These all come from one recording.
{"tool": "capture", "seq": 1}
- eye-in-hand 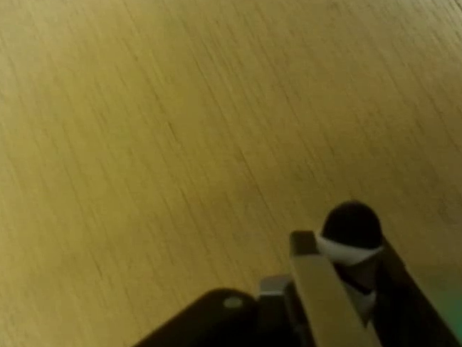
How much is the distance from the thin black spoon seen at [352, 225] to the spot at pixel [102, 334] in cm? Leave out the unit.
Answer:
16.4
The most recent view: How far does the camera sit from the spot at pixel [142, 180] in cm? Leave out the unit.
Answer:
27.2
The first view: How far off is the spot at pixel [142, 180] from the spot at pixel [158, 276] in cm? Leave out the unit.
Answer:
5.1
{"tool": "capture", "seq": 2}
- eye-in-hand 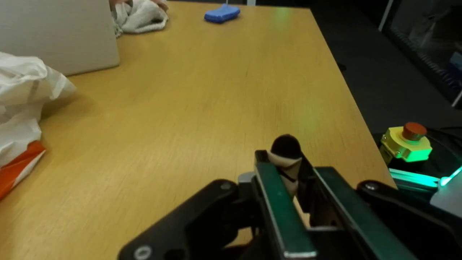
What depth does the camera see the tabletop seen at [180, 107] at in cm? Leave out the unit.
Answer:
44.7
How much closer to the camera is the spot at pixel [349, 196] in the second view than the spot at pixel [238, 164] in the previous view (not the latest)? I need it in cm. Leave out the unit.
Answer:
15.9
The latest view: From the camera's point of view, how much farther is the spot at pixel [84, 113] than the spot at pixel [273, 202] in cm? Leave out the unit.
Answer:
32.9
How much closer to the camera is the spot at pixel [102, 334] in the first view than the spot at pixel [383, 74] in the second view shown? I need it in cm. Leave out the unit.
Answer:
211.3
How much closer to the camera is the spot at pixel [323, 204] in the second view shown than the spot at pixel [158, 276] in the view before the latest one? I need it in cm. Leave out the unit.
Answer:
14.6
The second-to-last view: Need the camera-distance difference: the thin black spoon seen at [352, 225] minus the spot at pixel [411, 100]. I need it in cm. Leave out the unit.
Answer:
-9.9
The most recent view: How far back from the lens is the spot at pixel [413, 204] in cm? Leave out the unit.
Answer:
9.9
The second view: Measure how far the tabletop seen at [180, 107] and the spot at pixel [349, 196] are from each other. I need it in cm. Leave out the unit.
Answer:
37.6
